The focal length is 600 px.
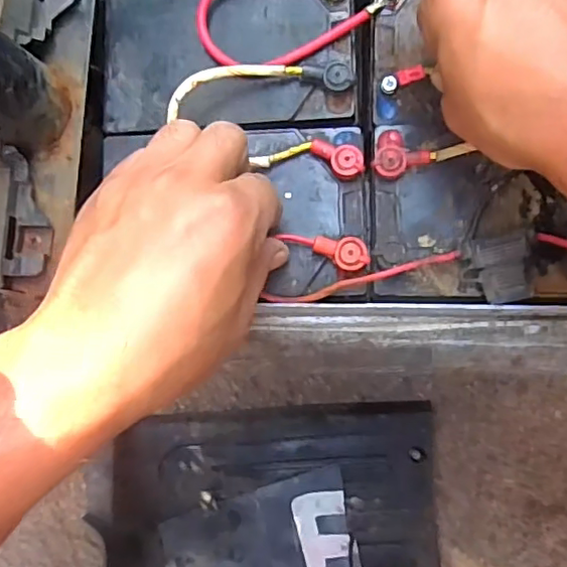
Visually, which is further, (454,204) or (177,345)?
(454,204)

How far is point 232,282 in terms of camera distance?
0.777 ft

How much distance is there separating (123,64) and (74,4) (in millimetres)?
41

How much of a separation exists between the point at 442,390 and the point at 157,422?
0.28m

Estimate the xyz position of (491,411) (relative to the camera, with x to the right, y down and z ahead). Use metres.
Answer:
(0.201, 0.123, 0.577)

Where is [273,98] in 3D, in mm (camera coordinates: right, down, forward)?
(-6, -106, 337)

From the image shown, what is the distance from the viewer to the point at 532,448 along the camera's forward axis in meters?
0.57

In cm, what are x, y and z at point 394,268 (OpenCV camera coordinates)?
(5.8, -0.8, 31.2)

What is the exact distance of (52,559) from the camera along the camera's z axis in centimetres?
60.3

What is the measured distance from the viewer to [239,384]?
1.979ft

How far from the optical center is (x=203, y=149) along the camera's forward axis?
0.854 ft

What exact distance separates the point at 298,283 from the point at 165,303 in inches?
4.36

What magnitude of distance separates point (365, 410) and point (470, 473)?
11.9 centimetres

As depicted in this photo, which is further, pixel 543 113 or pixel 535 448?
pixel 535 448

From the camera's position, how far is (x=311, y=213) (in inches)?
12.87

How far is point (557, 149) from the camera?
0.699 ft

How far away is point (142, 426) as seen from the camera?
0.57m

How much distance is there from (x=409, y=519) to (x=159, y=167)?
0.44 metres

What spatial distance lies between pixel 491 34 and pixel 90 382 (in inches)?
7.87

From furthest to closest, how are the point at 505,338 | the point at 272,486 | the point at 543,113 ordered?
1. the point at 272,486
2. the point at 505,338
3. the point at 543,113

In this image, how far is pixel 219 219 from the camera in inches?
9.07

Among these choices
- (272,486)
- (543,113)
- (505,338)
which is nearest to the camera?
(543,113)
